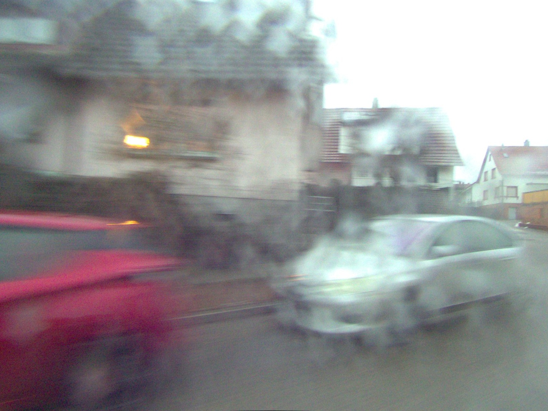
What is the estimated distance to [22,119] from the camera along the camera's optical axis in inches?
285

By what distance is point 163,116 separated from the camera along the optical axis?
5.60 metres

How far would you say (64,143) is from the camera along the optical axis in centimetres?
816

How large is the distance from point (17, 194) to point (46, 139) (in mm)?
4110

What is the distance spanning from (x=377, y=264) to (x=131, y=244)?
2678mm

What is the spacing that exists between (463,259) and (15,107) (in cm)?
885

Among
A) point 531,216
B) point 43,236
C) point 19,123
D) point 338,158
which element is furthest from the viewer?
point 531,216

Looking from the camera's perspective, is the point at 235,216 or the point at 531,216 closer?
the point at 235,216

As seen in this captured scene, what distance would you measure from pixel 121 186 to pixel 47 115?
428 centimetres

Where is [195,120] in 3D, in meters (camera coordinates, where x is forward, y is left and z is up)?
(6.18, 1.45, 1.50)

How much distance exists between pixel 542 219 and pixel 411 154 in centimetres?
2164

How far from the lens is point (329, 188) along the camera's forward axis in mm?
15269

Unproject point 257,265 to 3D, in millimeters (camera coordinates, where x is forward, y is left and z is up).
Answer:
(6812, 340, -1161)

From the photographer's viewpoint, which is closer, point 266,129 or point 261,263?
point 261,263

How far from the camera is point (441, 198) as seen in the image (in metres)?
10.7

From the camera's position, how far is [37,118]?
8170mm

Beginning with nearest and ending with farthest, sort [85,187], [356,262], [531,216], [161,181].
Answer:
[356,262] → [85,187] → [161,181] → [531,216]

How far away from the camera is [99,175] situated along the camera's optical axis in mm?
6756

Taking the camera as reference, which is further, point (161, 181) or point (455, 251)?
point (161, 181)

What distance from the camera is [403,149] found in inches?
459

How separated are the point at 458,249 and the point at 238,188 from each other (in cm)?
486

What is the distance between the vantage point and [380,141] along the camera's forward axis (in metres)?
12.9

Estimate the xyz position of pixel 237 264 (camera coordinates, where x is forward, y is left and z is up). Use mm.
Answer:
(6570, 720, -1106)
